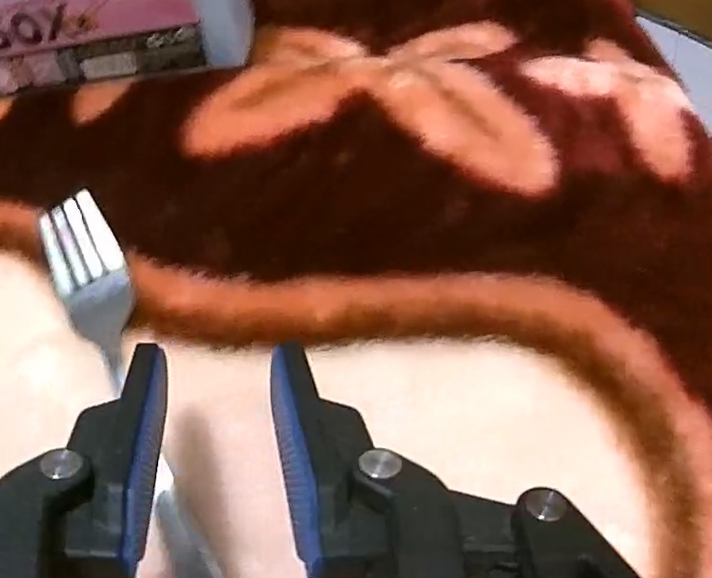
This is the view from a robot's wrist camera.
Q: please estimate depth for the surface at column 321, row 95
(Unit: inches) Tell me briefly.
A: About 8.1 inches.
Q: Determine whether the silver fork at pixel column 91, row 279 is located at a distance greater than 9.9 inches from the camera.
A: nope
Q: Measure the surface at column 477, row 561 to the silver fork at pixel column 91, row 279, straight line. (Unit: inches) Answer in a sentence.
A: That's roughly 5.4 inches.
